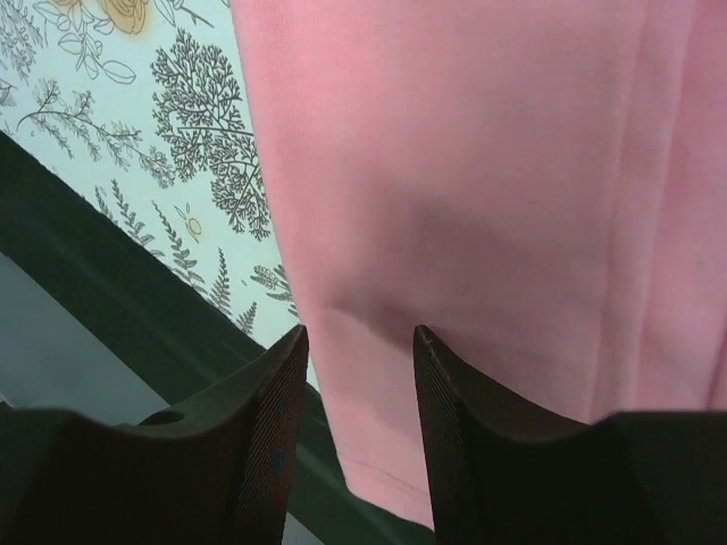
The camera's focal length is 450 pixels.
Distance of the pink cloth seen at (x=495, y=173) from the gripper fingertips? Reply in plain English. Straight-line range from the fingertips to the pink cloth: 67 mm.
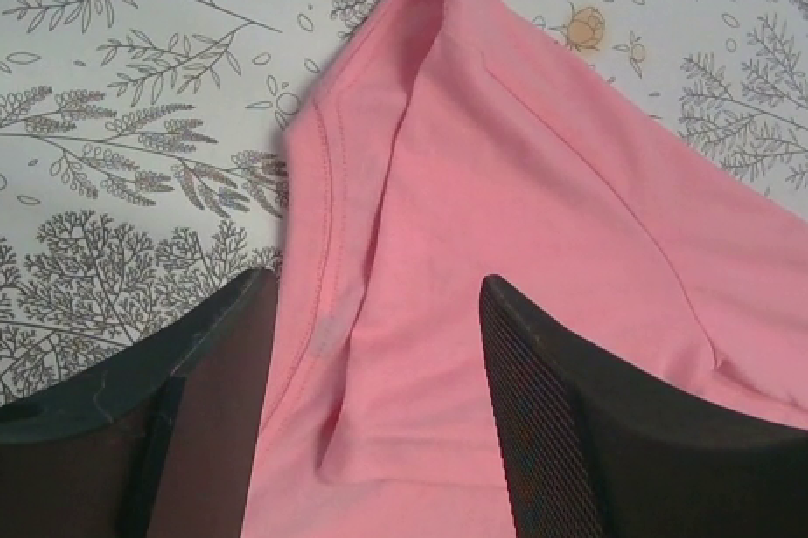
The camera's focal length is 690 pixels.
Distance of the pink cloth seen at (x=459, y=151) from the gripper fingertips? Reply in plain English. Straight-line range from the fingertips to the pink cloth seen at (x=459, y=151): 123 mm.
